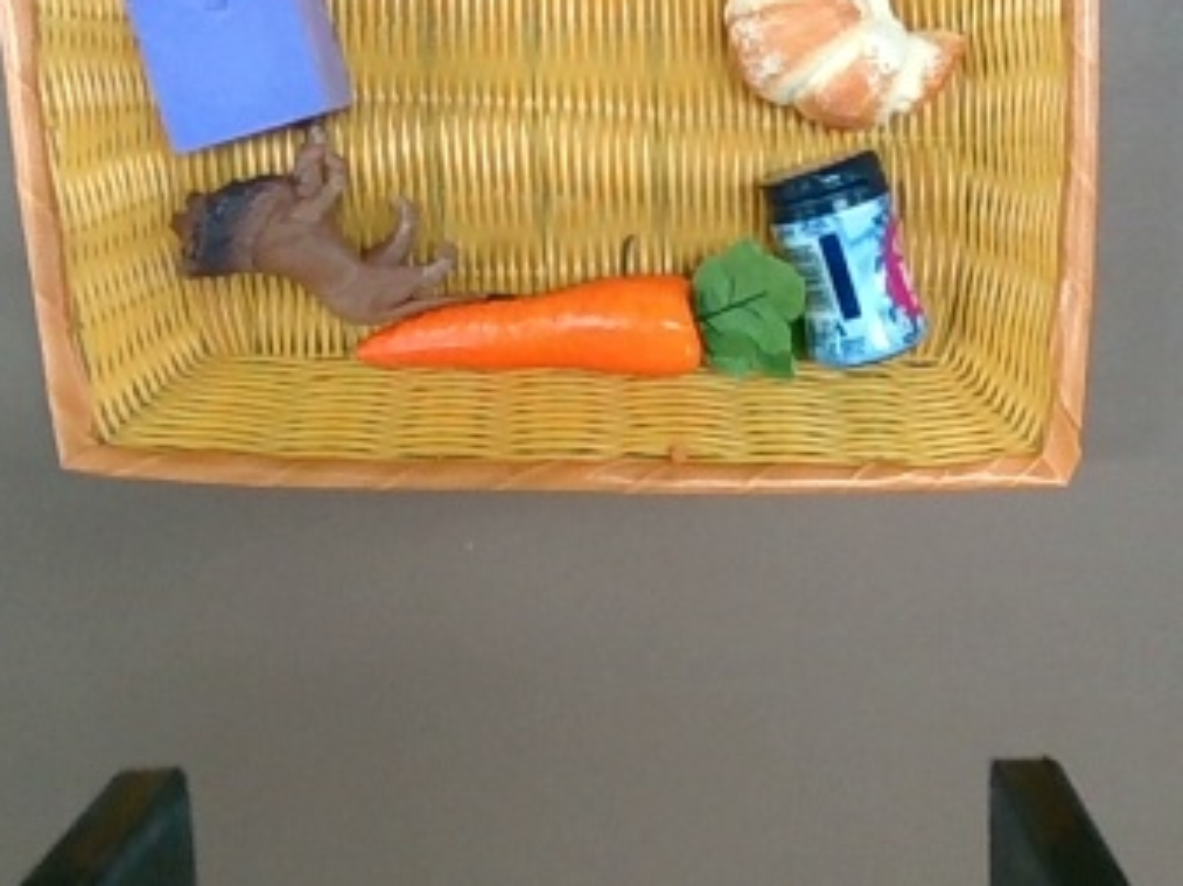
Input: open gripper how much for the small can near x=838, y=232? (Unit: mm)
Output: 37 millimeters
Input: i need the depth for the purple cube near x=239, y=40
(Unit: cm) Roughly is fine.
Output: 49 centimeters
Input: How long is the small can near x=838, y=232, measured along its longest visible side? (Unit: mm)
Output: 77 millimeters
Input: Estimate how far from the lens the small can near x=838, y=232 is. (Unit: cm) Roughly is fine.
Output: 51 centimeters
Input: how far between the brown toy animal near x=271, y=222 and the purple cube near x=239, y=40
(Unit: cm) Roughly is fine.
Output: 8 centimeters
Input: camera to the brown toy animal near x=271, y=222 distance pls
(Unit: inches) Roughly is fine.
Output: 21 inches
